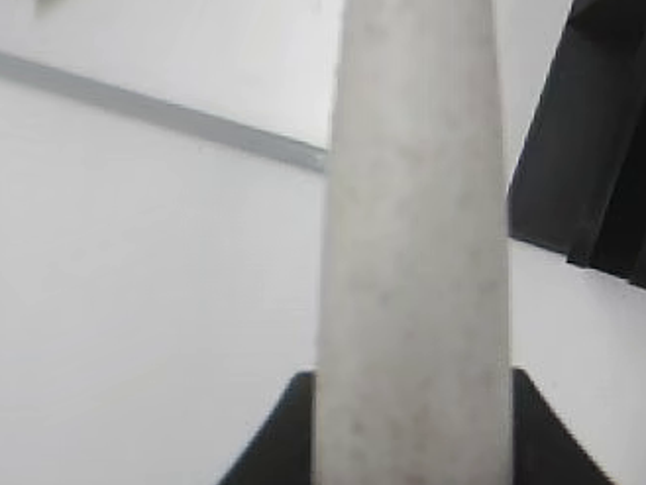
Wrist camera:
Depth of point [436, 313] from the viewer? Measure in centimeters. roughly 7.7 cm
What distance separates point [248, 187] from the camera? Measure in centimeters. roughly 36.0 cm
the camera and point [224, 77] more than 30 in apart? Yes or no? no
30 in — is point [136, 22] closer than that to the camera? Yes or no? yes
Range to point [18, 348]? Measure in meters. roughly 0.387 m
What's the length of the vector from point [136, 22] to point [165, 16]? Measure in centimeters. roughly 1.2 cm
